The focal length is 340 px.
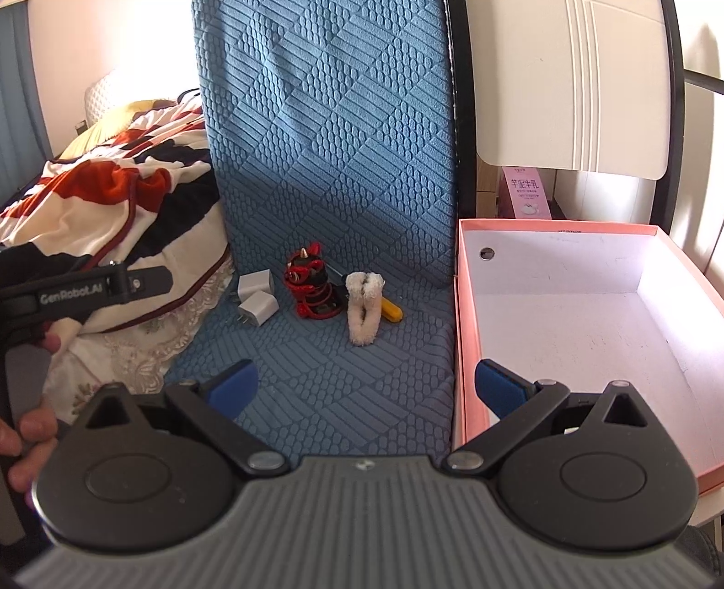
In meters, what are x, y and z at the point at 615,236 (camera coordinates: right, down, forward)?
(0.340, -0.074, 0.358)

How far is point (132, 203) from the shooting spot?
1.211ft

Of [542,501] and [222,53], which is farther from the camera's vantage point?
[222,53]

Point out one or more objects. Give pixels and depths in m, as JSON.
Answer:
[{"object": "fluffy cream clip", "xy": [364, 309], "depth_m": 0.430}, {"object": "pink box", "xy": [471, 319], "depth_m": 0.269}, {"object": "blue textured chair seat", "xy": [343, 387], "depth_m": 0.365}]

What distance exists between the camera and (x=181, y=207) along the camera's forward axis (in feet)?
1.482

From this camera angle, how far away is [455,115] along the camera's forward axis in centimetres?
34.1

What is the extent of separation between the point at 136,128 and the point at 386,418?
1306 millimetres

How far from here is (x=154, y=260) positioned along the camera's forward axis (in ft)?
1.265

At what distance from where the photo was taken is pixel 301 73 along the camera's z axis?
1.197 feet

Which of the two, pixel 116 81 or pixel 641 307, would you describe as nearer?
pixel 641 307

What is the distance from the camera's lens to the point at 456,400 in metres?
0.337

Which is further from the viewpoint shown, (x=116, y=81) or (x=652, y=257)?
(x=116, y=81)

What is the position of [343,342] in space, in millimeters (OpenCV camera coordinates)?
(-23, 60, 422)

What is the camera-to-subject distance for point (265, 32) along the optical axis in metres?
0.334

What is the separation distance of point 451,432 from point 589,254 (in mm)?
299

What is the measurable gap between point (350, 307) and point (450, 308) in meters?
0.132

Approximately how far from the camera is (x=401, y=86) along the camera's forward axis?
34.5cm

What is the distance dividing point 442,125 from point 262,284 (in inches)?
13.21
